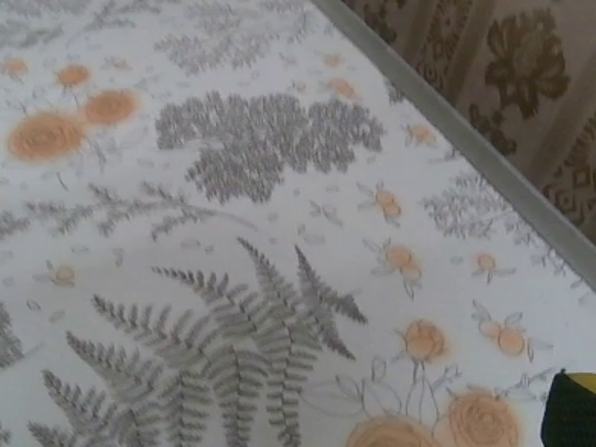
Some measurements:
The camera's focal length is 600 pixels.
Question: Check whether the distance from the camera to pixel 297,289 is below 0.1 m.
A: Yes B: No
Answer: B

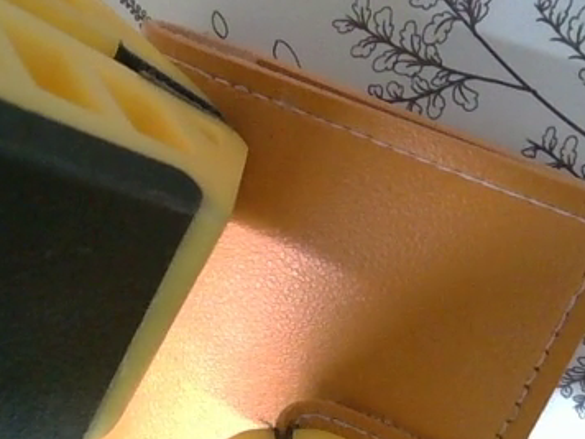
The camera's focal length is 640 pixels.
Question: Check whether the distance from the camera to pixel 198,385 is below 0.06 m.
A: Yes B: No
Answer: B

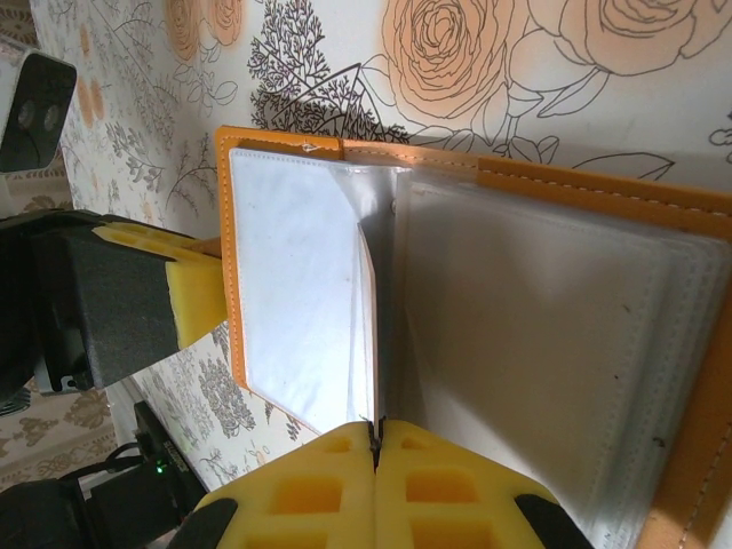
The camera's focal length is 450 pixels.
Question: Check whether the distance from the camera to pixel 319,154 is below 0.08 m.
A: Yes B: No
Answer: B

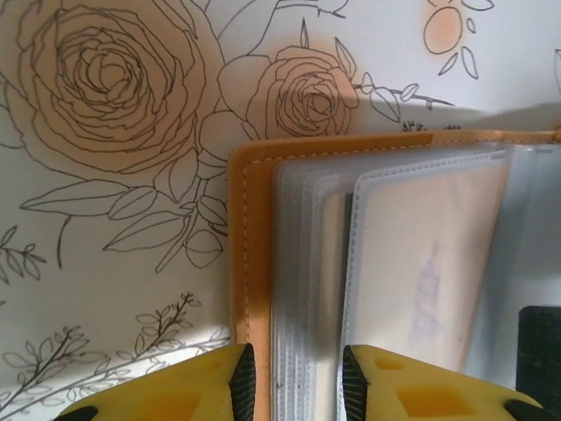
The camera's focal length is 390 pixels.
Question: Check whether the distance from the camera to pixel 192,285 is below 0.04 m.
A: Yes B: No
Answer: B

